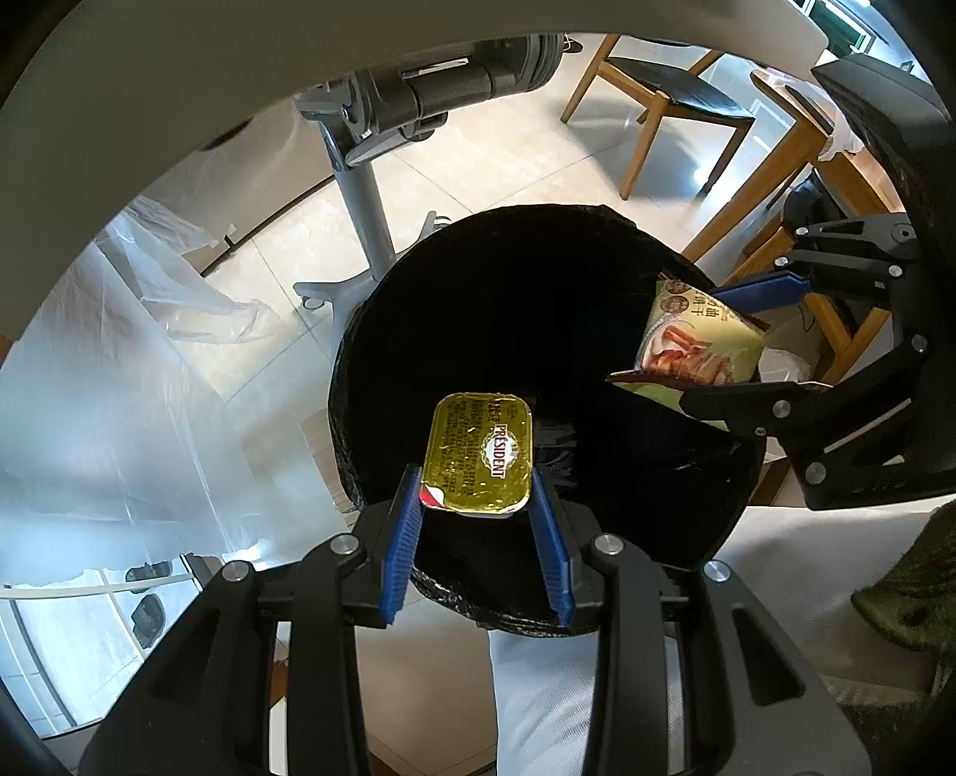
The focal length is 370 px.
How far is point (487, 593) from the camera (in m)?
0.149
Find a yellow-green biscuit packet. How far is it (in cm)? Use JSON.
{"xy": [698, 351], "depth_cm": 11.8}
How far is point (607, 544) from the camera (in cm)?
7.6
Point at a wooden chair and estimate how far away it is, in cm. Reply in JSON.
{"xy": [663, 102], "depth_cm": 66.6}
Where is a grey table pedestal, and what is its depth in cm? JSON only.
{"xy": [365, 197], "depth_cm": 48.8}
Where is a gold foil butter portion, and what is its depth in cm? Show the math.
Location: (479, 453)
Endpoints: (426, 450), (532, 458)
Apparent size = √((532 − 426)² + (458 − 450)²) = 106 px
True size ≈ 3.5 cm
Depth = focal length × true size / apparent size = 370 × 3.5 / 106 = 12.2 cm
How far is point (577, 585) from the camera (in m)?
0.068
